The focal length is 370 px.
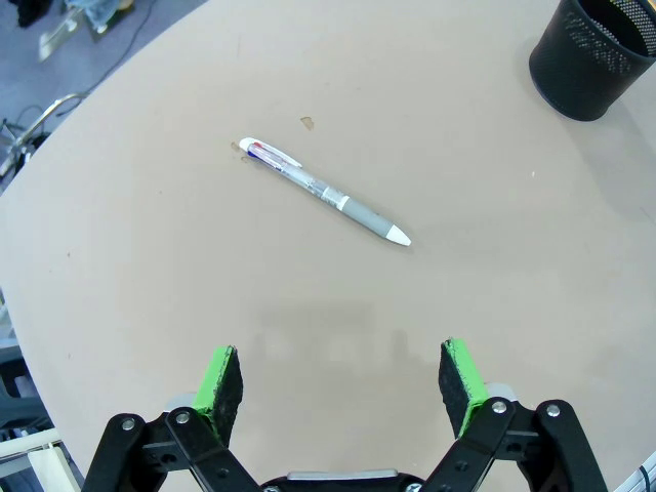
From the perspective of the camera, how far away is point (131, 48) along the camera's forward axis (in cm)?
133.9

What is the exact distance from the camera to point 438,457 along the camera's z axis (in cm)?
22.4

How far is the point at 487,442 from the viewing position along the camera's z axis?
7.8 centimetres

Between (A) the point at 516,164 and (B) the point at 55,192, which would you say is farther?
(B) the point at 55,192

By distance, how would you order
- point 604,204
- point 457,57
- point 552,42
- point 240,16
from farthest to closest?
point 240,16
point 457,57
point 604,204
point 552,42

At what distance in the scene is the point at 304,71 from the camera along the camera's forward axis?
0.267m

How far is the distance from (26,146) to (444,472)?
5.879 ft

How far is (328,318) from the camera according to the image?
246 millimetres

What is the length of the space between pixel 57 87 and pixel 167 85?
1.772 meters

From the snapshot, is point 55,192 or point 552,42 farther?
point 55,192

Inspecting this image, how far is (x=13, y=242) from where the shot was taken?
0.975ft

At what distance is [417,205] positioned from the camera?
9.64 inches

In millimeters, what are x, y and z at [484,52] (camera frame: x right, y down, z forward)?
(125, -159, 250)

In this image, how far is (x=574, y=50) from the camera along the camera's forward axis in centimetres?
17.5

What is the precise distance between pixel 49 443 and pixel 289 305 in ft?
3.107

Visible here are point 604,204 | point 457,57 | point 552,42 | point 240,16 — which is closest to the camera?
point 552,42

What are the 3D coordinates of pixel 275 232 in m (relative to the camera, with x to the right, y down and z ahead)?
(-0.036, -0.013, 0.257)

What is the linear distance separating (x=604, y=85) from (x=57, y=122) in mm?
1923

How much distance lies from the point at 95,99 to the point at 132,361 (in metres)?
0.252

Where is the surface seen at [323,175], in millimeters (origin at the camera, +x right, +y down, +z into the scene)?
(-3, -53, 256)

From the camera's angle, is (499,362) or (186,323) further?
(186,323)

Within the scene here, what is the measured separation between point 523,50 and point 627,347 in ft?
0.824

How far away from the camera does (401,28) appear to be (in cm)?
26.1
